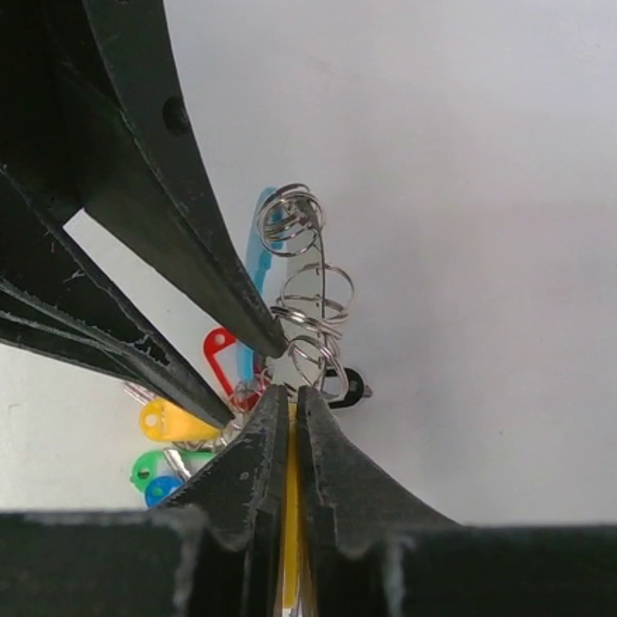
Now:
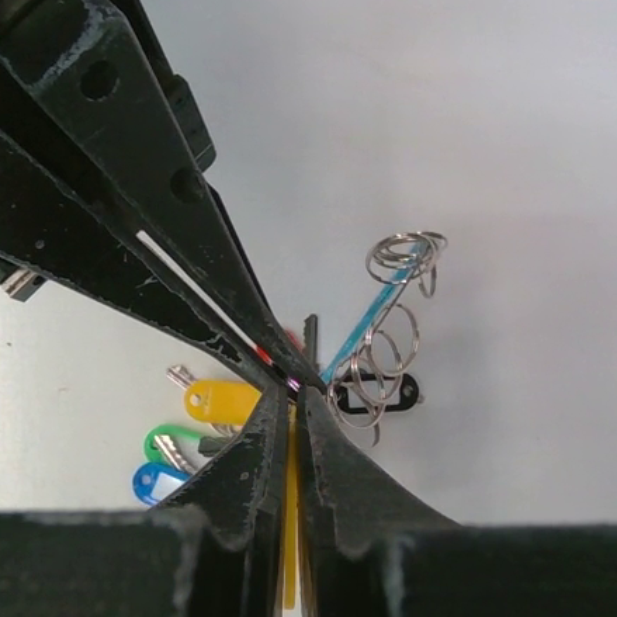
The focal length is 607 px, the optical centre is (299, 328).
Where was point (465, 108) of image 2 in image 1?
[413, 105]
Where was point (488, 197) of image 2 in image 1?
[439, 192]
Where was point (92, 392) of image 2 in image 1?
[43, 407]
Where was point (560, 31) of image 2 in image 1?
[505, 24]
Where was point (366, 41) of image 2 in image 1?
[310, 41]
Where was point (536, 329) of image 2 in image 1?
[493, 322]
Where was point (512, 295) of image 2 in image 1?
[468, 289]
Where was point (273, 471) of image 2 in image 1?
on the gripper
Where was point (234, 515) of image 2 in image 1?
on the gripper
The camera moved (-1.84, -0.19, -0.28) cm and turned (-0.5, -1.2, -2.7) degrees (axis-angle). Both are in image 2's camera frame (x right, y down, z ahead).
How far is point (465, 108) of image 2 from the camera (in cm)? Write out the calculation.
Match in image 1: (413, 105)
Lens distortion: small
Corrected for the turn = (413, 105) rotated by (0.5, 1.2, 2.7) degrees = (437, 104)
Shift in x = 437 - 465 = -28 px
Pixels from centre = 437 - 299 = 138 px
Depth = (focal length × move right - pixels from centre × move ahead) / shift = (607 × (-1.84) - 138 × (-0.28)) / (-28) = (-1116.88 - (-38.64)) / (-28) = -1078.24 / (-28) = 38.5 cm
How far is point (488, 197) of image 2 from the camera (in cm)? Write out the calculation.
Match in image 1: (439, 192)
Lens distortion: small
Corrected for the turn = (439, 192) rotated by (0.5, 1.2, 2.7) degrees = (459, 193)
Shift in x = 459 - 488 = -29 px
Pixels from centre = 459 - 299 = 160 px
Depth = (focal length × move right - pixels from centre × move ahead) / shift = (607 × (-1.84) - 160 × (-0.28)) / (-29) = (-1116.88 - (-44.8)) / (-29) = -1072.08 / (-29) = 37.0 cm
